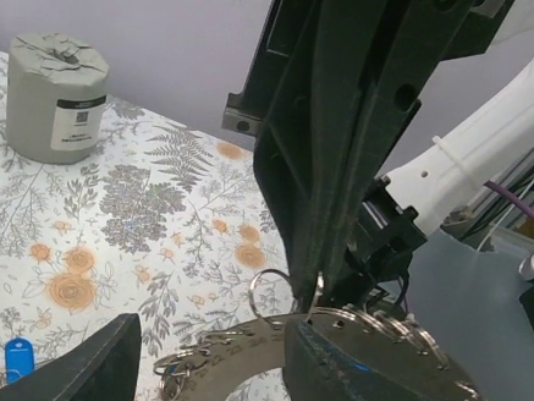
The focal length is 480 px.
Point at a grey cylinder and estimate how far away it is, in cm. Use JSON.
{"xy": [58, 76], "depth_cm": 49.9}
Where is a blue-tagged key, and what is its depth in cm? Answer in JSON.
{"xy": [20, 355], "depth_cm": 39.6}
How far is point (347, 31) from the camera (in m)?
0.163
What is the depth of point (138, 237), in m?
0.541
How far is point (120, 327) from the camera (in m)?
0.127
